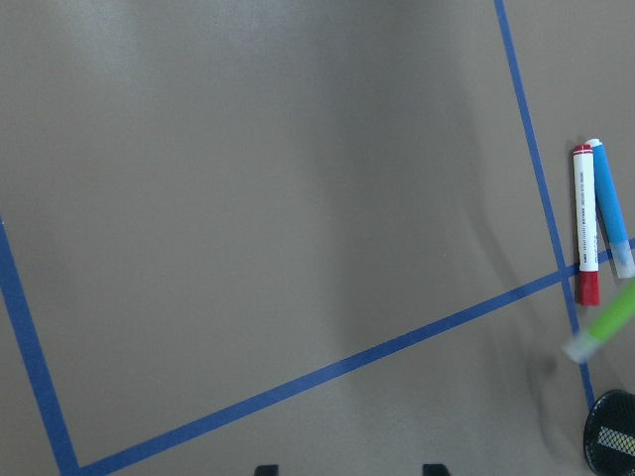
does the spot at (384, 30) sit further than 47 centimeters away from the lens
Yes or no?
No.
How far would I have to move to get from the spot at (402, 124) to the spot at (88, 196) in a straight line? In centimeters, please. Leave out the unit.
22.2
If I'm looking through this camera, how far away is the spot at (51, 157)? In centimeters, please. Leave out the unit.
25.9
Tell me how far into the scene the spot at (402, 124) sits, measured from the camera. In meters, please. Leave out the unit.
0.348
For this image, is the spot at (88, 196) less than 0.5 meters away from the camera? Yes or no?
Yes.
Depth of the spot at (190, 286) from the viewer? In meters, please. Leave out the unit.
0.286
